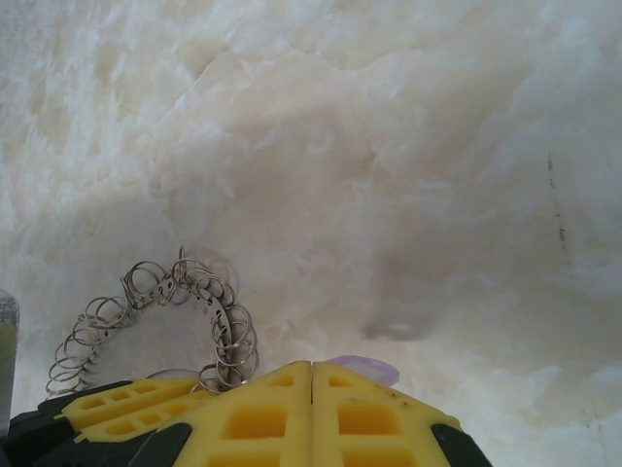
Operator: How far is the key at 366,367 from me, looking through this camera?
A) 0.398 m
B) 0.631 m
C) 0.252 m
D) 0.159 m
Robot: D
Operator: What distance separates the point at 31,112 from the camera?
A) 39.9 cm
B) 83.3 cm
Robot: A
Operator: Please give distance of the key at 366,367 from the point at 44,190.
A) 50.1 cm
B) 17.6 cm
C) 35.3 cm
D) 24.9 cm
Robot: C
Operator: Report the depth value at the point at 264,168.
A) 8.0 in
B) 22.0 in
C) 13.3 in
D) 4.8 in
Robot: A
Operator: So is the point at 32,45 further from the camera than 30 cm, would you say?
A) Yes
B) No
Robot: A
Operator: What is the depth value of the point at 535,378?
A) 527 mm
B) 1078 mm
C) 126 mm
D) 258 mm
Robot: C
